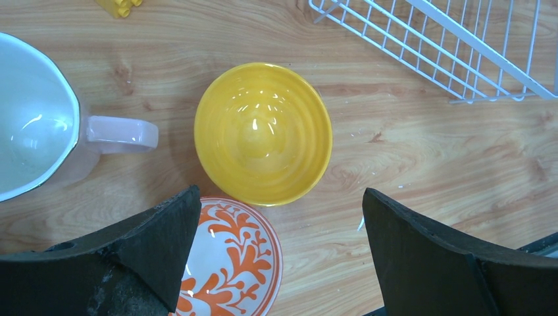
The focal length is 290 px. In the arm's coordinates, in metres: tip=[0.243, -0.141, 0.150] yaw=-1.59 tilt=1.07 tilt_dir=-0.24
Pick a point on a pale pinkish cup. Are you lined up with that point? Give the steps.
Pale pinkish cup: at (33, 125)
Going straight down, the gripper lands at: (240, 195)
Offset right in the picture ~ -0.156 m
Offset up in the picture ~ 0.052 m
Picture right, in the arm's axes = (cos(yaw), sin(yaw)) = (cos(-1.59), sin(-1.59)) = (-0.019, -1.000)
Picture up, in the arm's axes = (-sin(yaw), cos(yaw)) = (1.000, -0.019)
Move = offset right * picture right + offset up * picture up = -0.156 * (-0.019, -1.000) + 0.052 * (1.000, -0.019) = (0.055, 0.155) m
Goal = tip + move = (0.243, -0.141) + (0.055, 0.155) = (0.298, 0.014) m
Distance to move = sqrt(0.055**2 + 0.155**2) = 0.164 m
Lined up (within 0.02 m)? 0.164 >= 0.02, so no
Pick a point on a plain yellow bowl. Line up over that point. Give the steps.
Plain yellow bowl: at (263, 131)
Going straight down, the gripper lands at: (240, 195)
Offset right in the picture ~ 0.028 m
Offset up in the picture ~ 0.063 m
Picture right, in the arm's axes = (cos(yaw), sin(yaw)) = (cos(-1.59), sin(-1.59)) = (-0.019, -1.000)
Picture up, in the arm's axes = (-sin(yaw), cos(yaw)) = (1.000, -0.019)
Move = offset right * picture right + offset up * picture up = 0.028 * (-0.019, -1.000) + 0.063 * (1.000, -0.019) = (0.062, -0.029) m
Goal = tip + move = (0.243, -0.141) + (0.062, -0.029) = (0.305, -0.170) m
Distance to move = sqrt(0.062**2 + (-0.029)**2) = 0.068 m
Lined up before the move (within 0.02 m)? 0.068 >= 0.02, so no
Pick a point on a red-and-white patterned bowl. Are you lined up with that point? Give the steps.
Red-and-white patterned bowl: at (230, 263)
Going straight down, the gripper lands at: (240, 195)
Offset right in the picture ~ 0.001 m
Offset up in the picture ~ -0.061 m
Picture right, in the arm's axes = (cos(yaw), sin(yaw)) = (cos(-1.59), sin(-1.59)) = (-0.019, -1.000)
Picture up, in the arm's axes = (-sin(yaw), cos(yaw)) = (1.000, -0.019)
Move = offset right * picture right + offset up * picture up = 0.001 * (-0.019, -1.000) + (-0.061) * (1.000, -0.019) = (-0.061, 0.000) m
Goal = tip + move = (0.243, -0.141) + (-0.061, 0.000) = (0.182, -0.141) m
Distance to move = sqrt((-0.061)**2 + 0.000**2) = 0.061 m
Lined up (within 0.02 m)? 0.061 >= 0.02, so no
